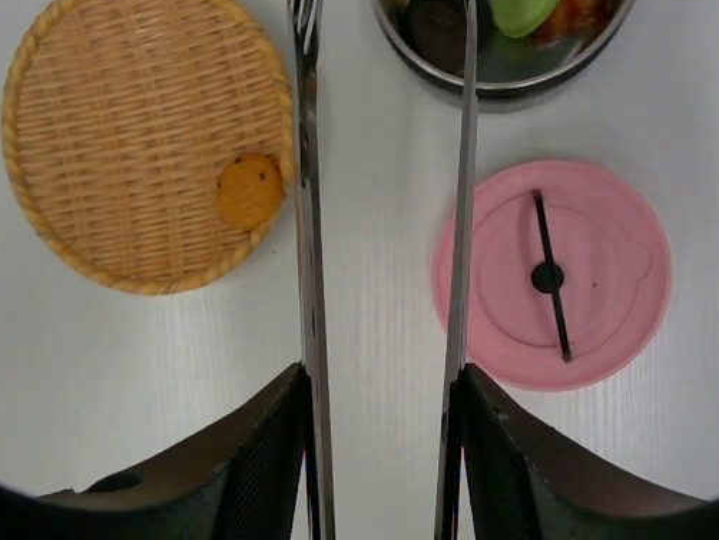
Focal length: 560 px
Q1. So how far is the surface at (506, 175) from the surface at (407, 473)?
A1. about 18.2 cm

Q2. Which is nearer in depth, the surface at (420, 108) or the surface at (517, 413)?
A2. the surface at (517, 413)

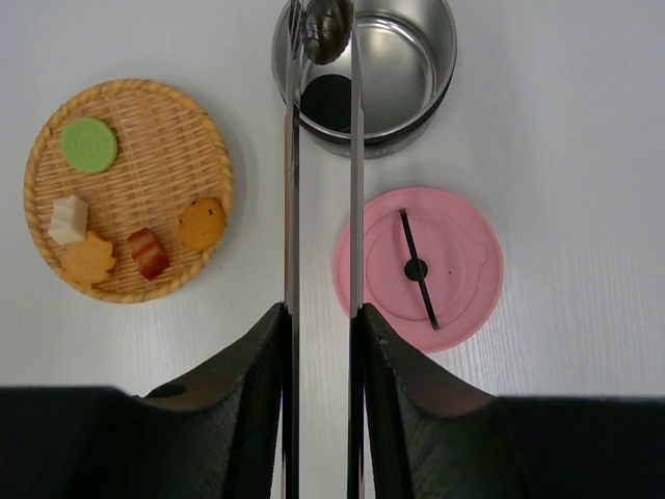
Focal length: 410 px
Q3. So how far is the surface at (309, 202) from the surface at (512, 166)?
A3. about 15.8 cm

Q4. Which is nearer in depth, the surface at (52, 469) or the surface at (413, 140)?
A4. the surface at (52, 469)

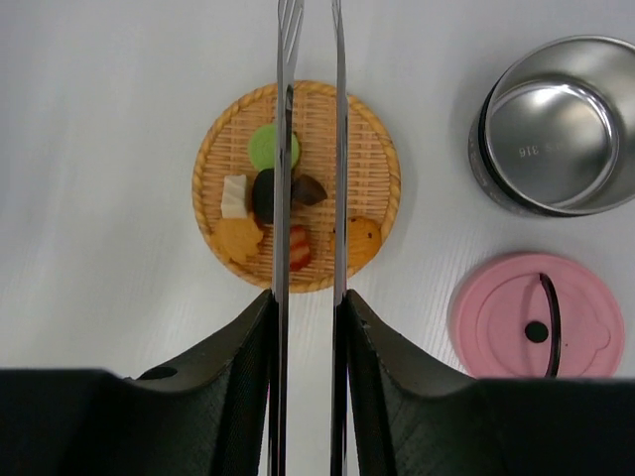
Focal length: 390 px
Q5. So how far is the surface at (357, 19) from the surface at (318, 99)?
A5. about 8.3 cm

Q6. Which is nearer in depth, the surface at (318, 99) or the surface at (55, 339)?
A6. the surface at (318, 99)

